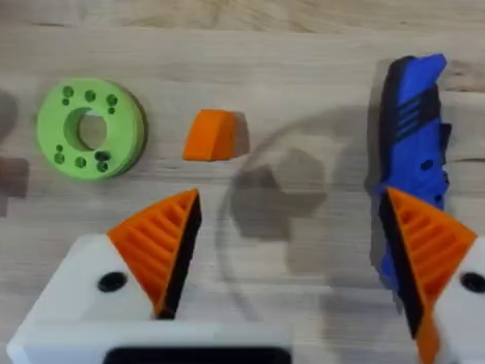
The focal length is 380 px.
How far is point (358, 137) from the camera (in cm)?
33.7
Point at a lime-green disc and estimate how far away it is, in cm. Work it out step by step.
Position in the image: (83, 94)
Edges: (37, 129), (144, 129)
Span in pixels = 144 − 37 = 107 px
Real span ≈ 9.0 cm
Distance = focal length × real span ÷ span in pixels = 380 × 9.0 ÷ 107 = 32.0 cm
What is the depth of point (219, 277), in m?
0.351
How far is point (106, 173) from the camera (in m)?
0.326
